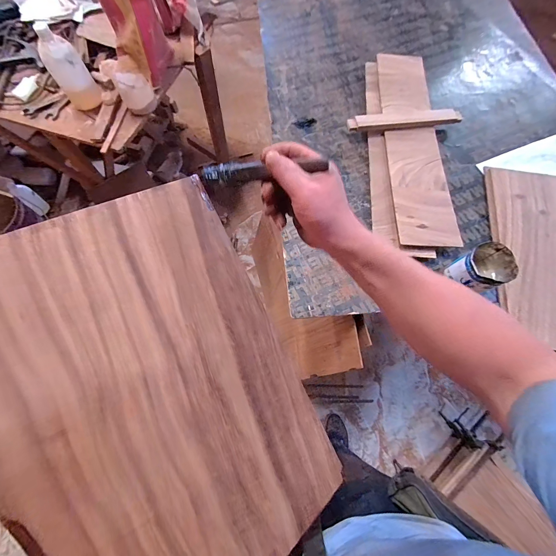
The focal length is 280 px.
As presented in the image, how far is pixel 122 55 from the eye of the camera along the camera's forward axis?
2.907ft

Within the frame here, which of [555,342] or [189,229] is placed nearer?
[189,229]

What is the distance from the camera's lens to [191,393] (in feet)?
1.000

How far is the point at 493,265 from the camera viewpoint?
0.567 meters

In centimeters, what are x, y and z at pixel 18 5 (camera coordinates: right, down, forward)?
(-88.4, -92.8, 94.4)

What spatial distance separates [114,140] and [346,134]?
68.8 centimetres

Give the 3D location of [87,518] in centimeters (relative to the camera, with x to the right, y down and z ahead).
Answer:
(-17.5, 22.1, 25.4)

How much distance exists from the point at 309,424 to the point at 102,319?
0.952ft

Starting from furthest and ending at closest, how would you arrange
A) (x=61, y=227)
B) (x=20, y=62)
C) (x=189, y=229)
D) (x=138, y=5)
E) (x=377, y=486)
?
(x=20, y=62) → (x=138, y=5) → (x=377, y=486) → (x=189, y=229) → (x=61, y=227)

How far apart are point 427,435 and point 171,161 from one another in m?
1.923

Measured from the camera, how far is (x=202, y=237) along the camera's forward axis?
327 millimetres

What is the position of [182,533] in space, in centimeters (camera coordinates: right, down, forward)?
(-9.8, 26.4, 28.7)

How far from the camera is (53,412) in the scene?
0.822ft

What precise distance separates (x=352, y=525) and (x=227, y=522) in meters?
0.225

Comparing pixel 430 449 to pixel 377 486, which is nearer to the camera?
pixel 377 486

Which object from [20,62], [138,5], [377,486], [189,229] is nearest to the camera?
[189,229]

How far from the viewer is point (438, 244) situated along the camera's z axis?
617 millimetres

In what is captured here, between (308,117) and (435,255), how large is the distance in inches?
20.29

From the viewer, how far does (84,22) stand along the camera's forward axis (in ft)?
3.094

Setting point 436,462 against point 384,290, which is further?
point 436,462

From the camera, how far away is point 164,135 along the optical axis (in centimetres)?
158.3

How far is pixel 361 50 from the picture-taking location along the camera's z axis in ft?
2.942

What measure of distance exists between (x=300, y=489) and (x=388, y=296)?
0.919 feet
